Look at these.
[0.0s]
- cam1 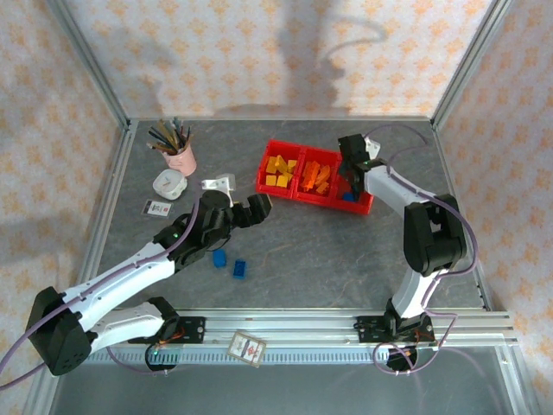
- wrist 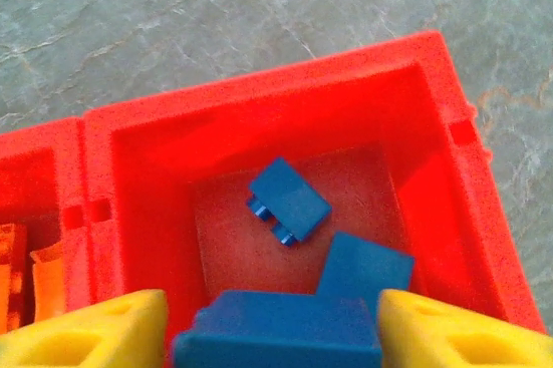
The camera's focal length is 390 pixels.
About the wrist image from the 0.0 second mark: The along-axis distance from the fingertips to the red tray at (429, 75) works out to 5.0 cm.
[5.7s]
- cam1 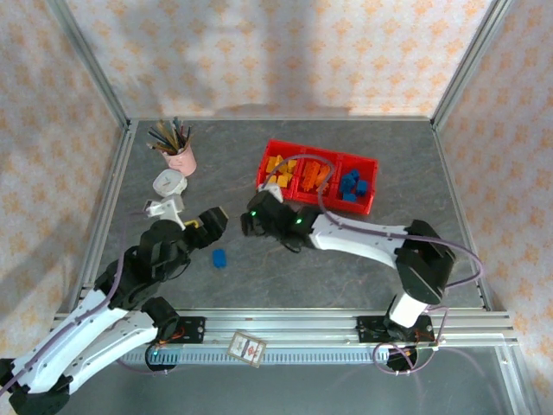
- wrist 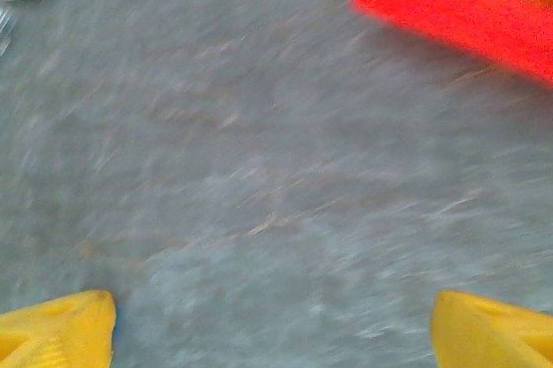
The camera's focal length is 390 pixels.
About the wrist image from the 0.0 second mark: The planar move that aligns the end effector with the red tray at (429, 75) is 4.7 cm right and 4.4 cm up.
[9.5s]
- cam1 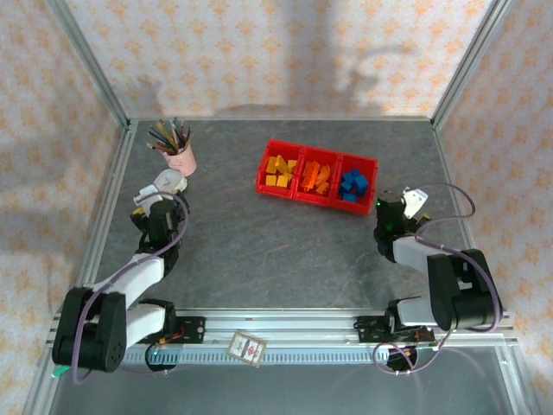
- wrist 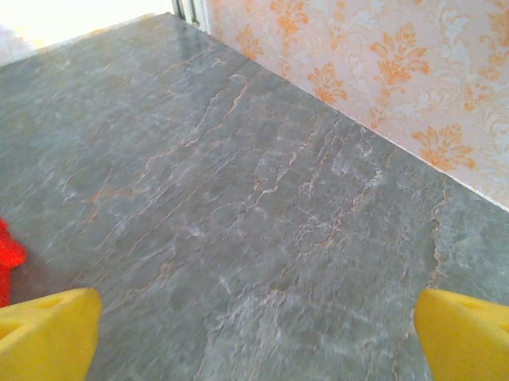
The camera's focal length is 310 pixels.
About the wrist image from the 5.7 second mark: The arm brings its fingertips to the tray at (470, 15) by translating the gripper 9.3 cm right, 5.4 cm up and 12.7 cm forward.
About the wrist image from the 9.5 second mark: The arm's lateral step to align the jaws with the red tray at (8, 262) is 14.8 cm left.
